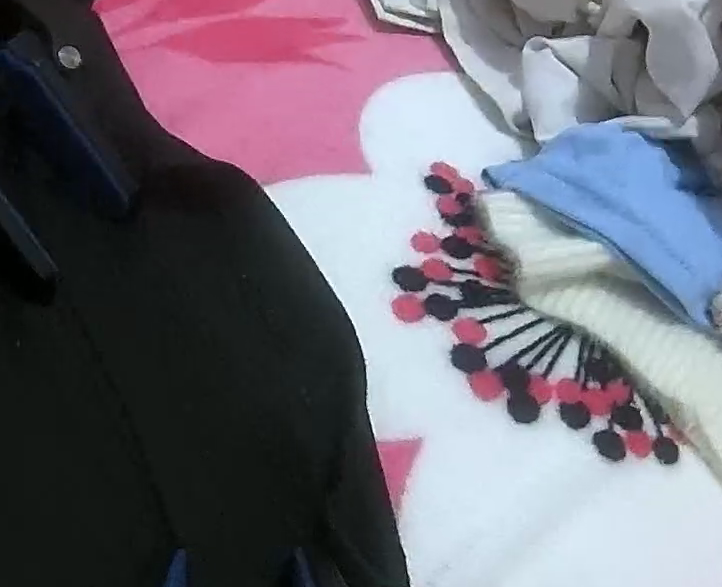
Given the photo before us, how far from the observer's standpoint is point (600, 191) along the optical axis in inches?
8.90

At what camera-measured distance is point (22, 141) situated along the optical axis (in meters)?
0.198

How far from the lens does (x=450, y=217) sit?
24.0cm

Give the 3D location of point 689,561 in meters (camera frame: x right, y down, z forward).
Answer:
(0.093, 0.070, 0.183)

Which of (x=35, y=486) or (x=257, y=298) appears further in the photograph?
(x=257, y=298)

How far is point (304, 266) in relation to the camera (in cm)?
19.1

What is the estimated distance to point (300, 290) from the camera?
0.187 m

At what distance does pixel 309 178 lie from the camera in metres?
0.236

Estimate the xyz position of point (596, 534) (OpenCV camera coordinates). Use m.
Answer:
(0.063, 0.060, 0.181)

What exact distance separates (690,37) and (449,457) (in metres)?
0.168

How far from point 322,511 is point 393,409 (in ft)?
0.153

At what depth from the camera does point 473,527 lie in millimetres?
173

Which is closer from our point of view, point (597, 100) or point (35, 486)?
point (35, 486)

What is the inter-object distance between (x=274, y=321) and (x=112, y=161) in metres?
0.061

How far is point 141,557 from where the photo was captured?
0.437ft

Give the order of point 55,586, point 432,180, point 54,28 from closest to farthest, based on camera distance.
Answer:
point 55,586 → point 54,28 → point 432,180

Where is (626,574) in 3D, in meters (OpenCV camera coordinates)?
(0.071, 0.070, 0.176)

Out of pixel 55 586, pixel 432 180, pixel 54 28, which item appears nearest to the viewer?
pixel 55 586

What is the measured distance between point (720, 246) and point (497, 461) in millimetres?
114

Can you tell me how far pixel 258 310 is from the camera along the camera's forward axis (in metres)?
0.183

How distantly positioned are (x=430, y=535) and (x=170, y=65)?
0.609 ft

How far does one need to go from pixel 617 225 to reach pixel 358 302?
0.279ft

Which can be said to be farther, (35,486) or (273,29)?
(273,29)
